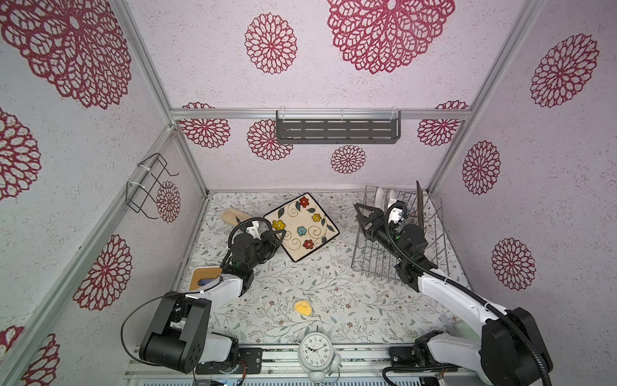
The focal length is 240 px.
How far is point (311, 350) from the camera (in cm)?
73.5
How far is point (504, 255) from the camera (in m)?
0.832
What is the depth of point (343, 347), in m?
0.790
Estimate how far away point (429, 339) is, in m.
0.660
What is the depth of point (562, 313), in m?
0.644
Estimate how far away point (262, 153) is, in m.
1.102
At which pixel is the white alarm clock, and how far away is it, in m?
(316, 353), 0.734 m
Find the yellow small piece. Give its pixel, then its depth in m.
(303, 306), 0.843 m
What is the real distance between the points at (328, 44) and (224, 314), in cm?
98.1
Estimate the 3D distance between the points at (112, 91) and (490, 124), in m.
1.243
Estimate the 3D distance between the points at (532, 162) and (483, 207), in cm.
23.9
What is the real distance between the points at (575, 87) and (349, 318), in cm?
90.2
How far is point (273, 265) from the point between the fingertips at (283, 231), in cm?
19.1
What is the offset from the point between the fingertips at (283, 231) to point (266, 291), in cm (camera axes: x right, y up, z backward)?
-7.1, -23.2, -3.9
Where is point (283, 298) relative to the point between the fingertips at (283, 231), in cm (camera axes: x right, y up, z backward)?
-0.5, -25.2, -2.4
